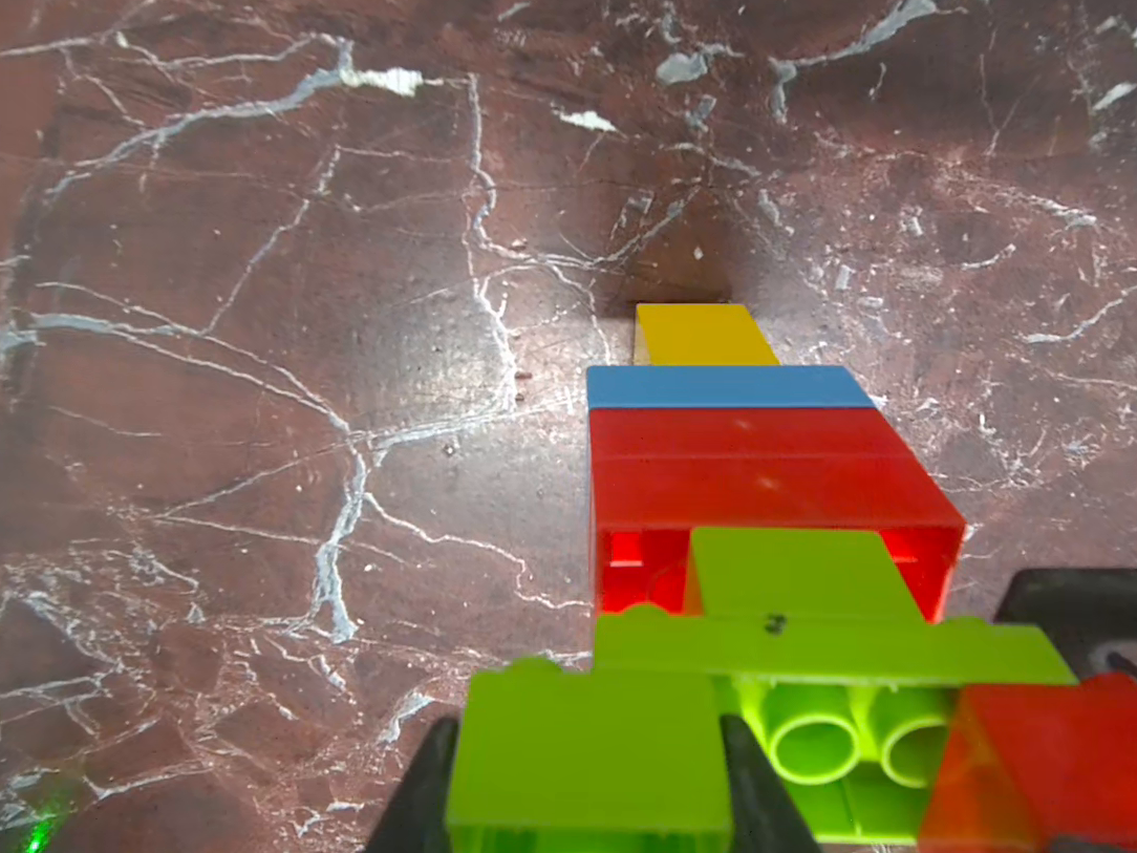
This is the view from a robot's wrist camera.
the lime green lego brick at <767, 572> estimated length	3 cm
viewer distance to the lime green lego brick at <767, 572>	11 cm
